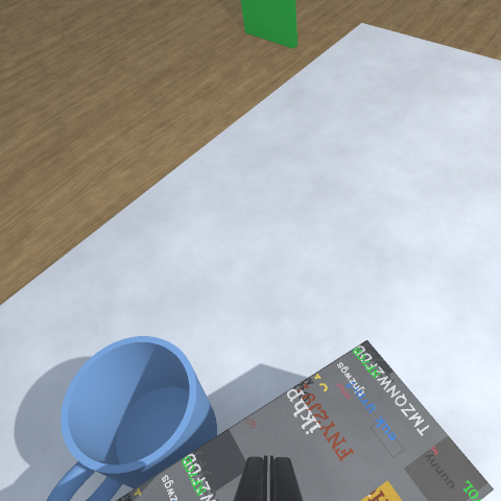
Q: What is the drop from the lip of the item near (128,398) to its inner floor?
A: 0.06 m.
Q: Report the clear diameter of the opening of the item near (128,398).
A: 0.06 m.
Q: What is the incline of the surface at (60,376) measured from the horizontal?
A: 0 degrees.
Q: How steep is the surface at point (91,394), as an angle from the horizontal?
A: 88 degrees.
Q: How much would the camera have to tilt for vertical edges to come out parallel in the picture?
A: 52 degrees.
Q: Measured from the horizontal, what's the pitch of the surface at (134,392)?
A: 88 degrees.
